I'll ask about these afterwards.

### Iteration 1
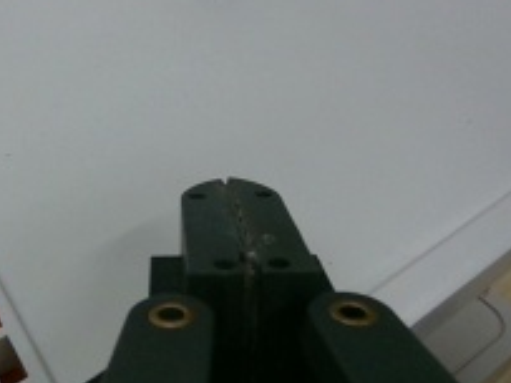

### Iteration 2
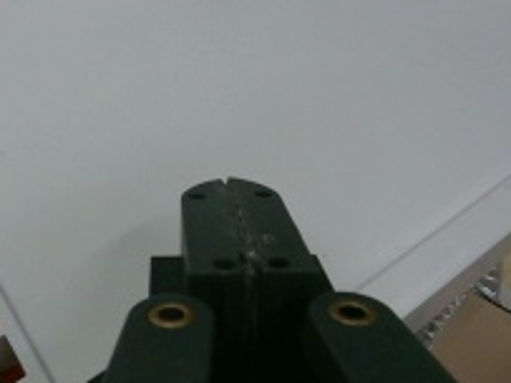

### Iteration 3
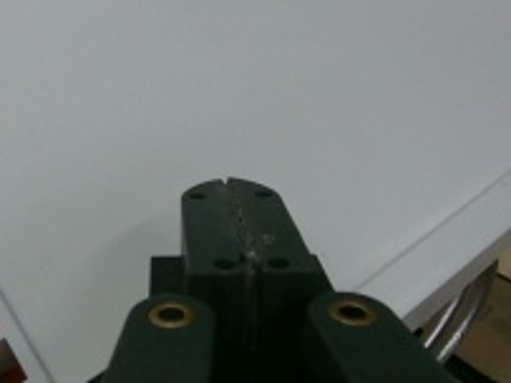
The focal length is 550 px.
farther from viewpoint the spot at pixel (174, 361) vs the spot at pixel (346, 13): the spot at pixel (346, 13)
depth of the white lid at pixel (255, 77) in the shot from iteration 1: 164 mm
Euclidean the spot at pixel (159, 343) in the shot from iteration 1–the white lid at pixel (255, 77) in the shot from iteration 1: 115 mm
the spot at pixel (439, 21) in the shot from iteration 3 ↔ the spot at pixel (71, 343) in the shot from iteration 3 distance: 153 mm
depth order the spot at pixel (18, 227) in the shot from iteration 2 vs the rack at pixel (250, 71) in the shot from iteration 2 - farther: the rack at pixel (250, 71) in the shot from iteration 2
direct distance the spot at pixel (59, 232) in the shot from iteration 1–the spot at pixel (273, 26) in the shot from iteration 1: 107 mm
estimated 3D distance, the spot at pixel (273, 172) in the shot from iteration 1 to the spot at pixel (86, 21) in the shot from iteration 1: 101 mm
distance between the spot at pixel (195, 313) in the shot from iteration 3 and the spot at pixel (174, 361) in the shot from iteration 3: 9 mm
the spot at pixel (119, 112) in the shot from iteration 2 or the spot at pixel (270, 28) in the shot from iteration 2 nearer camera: the spot at pixel (119, 112) in the shot from iteration 2
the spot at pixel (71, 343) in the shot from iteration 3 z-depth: 85 mm
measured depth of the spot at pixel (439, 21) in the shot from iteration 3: 183 mm
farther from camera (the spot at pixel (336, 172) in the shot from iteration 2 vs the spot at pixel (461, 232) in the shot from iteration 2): the spot at pixel (336, 172) in the shot from iteration 2
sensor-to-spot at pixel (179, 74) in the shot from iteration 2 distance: 161 mm
